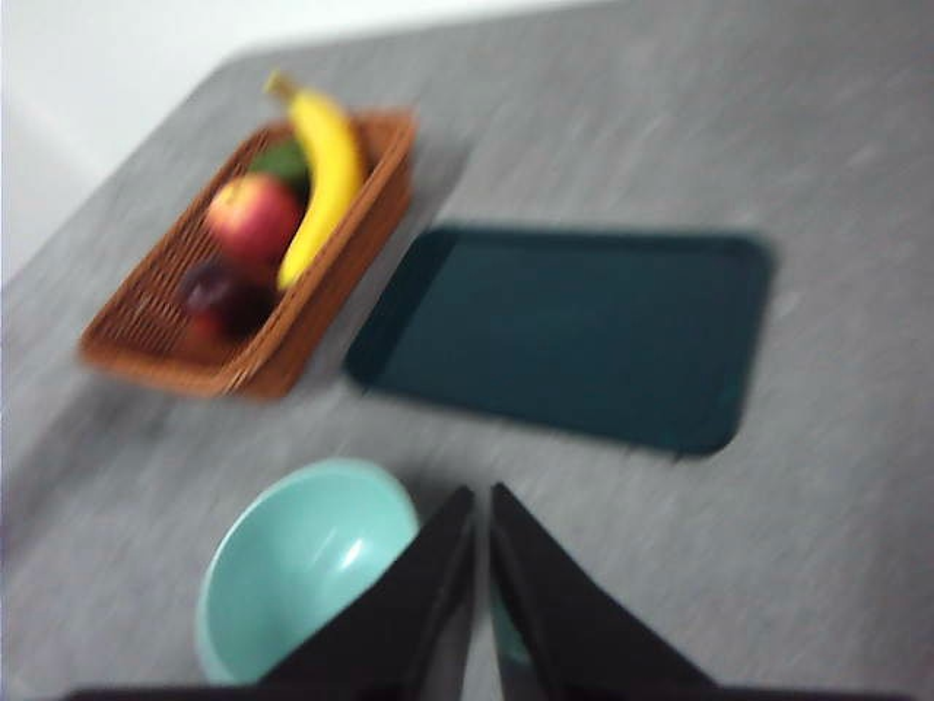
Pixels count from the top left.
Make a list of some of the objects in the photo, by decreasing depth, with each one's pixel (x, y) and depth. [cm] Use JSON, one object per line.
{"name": "green avocado", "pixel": [285, 159], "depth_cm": 56.6}
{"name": "yellow banana", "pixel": [324, 133], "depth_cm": 53.8}
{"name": "brown wicker basket", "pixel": [142, 335], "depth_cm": 53.5}
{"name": "red apple", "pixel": [254, 218], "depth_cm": 52.9}
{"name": "red apple", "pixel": [218, 301], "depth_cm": 49.1}
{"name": "teal object", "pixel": [321, 535], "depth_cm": 36.9}

